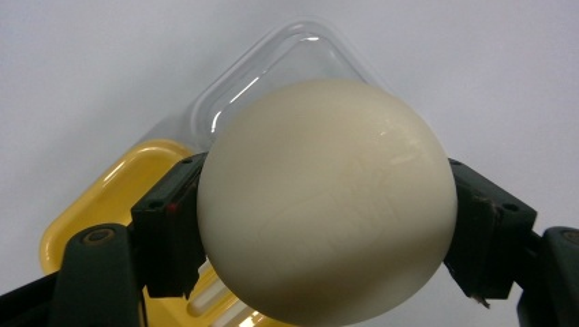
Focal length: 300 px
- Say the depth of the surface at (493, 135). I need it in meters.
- 0.170 m.
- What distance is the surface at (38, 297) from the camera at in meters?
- 0.058 m.
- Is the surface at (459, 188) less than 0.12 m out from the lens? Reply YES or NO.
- YES.
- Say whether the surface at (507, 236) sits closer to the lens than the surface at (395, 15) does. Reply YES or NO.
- YES.
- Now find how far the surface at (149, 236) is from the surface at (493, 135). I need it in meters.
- 0.184 m.
